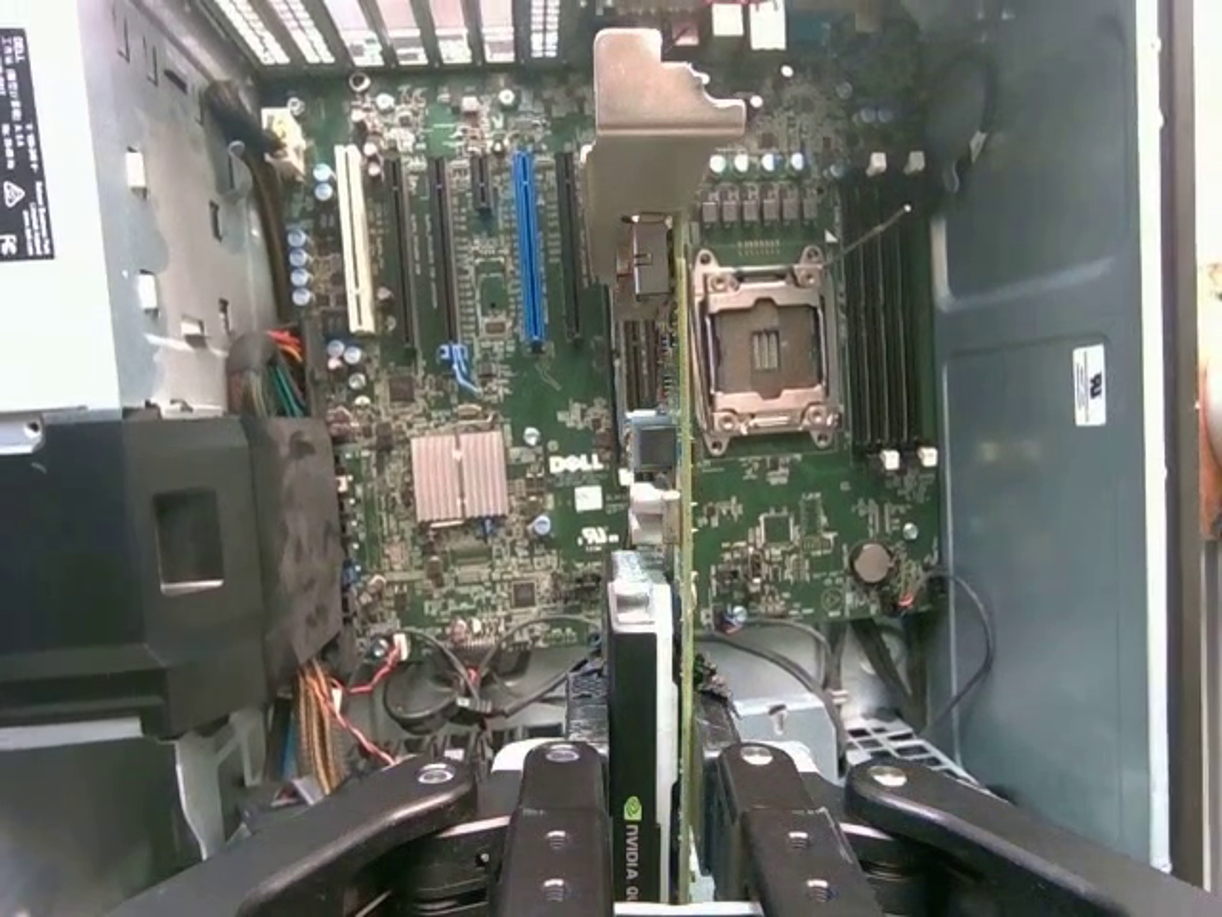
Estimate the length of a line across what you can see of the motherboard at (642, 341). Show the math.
Real size ≈ 31.1 cm
Opposite edges: (307, 375), (928, 313)
Size in the image = √((928 − 307)² + (375 − 313)²) = 624 px
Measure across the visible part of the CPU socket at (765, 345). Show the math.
Real size ≈ 8.4 cm
Opposite edges: (761, 268), (770, 434)
Size in the image = √((770 − 761)² + (434 − 268)²) = 166 px
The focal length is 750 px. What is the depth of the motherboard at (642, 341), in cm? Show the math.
Depth = focal length × real size ÷ size in the image = 750 × 31.1 ÷ 624 = 37.4 cm
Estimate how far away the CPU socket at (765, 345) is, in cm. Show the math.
Depth = focal length × real size ÷ size in the image = 750 × 8.4 ÷ 166 = 38.0 cm
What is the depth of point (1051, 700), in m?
0.319
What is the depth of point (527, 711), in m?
0.361
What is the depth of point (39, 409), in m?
0.215
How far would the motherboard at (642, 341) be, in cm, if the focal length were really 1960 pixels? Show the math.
Depth = focal length × real size ÷ size in the image = 1960 × 31.1 ÷ 624 = 97.7 cm
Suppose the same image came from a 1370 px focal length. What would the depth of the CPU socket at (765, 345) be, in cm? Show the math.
Depth = focal length × real size ÷ size in the image = 1370 × 8.4 ÷ 166 = 69.3 cm
